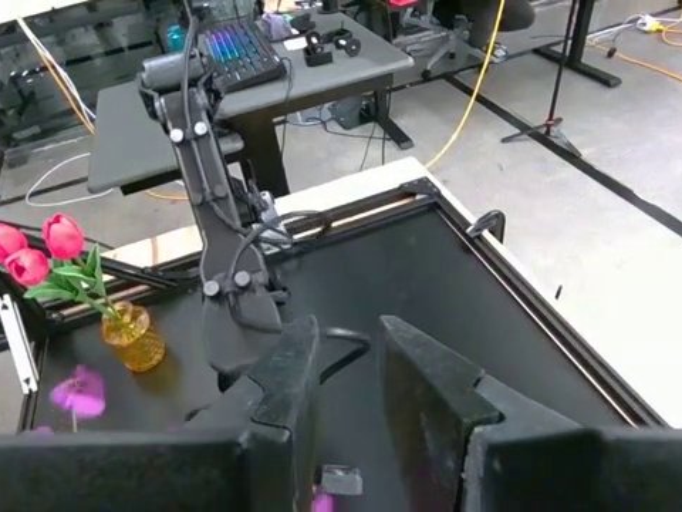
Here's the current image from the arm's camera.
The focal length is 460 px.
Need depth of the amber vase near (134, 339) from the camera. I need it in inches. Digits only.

25.1

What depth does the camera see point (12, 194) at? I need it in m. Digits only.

2.876

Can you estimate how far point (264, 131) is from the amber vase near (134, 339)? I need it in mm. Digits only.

604

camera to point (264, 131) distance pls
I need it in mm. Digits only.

1066

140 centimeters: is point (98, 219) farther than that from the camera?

yes

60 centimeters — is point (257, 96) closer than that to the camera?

no

